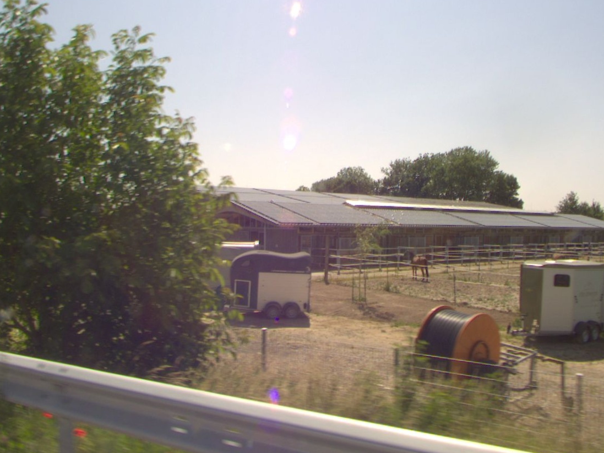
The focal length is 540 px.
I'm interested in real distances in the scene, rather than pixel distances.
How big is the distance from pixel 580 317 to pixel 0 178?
18817 millimetres

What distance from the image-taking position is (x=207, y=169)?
7.88 m

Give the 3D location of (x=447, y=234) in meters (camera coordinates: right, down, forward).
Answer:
(15.12, 0.85, 57.09)

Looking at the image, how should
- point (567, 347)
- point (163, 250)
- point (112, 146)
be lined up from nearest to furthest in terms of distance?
point (163, 250) < point (112, 146) < point (567, 347)

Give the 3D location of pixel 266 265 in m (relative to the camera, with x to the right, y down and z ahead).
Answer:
(-1.47, 1.55, 22.19)

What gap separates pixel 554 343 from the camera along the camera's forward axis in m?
19.3

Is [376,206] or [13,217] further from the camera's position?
[376,206]

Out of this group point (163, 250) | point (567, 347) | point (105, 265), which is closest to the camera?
point (105, 265)

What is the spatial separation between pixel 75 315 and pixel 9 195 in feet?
6.25

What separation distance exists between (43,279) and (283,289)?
16.5m

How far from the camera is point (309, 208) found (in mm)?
49041

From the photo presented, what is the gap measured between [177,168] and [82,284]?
269 cm

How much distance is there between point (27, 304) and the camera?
761cm

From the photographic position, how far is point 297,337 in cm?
1896

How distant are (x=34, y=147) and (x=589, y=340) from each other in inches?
755

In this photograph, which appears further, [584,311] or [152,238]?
[584,311]

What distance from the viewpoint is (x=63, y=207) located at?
677cm

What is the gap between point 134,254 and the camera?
671 centimetres

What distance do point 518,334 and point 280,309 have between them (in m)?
9.04

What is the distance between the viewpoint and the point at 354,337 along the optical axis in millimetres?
19422

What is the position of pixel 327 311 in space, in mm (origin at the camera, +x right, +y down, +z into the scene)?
(1079, 3558, 23572)

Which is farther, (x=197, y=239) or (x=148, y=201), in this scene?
(x=197, y=239)

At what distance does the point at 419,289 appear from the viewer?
103 feet
